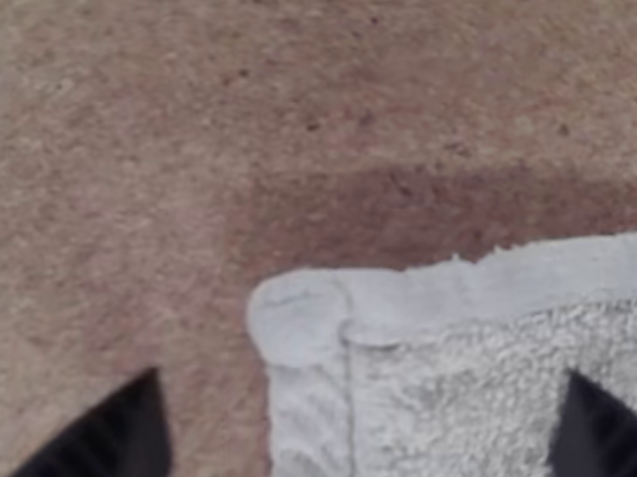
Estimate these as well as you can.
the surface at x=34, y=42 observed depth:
12.6 centimetres.
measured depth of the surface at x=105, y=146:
12.6 centimetres.
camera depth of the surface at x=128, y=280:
12.6 centimetres.
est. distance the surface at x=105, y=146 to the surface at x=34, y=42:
2.0 centimetres.
